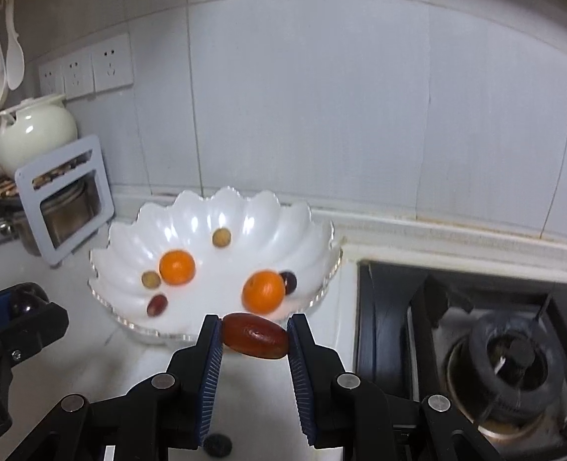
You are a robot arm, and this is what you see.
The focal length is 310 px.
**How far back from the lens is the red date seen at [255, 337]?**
About 0.117 m

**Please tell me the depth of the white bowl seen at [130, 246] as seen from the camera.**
About 0.362 m

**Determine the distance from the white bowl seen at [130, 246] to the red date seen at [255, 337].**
About 0.309 m

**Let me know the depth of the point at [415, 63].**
About 0.330 m

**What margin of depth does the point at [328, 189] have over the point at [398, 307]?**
About 0.111 m

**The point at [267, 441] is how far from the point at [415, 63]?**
About 0.444 m

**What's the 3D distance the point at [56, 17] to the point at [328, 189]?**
About 0.607 m

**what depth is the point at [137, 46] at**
About 0.379 m

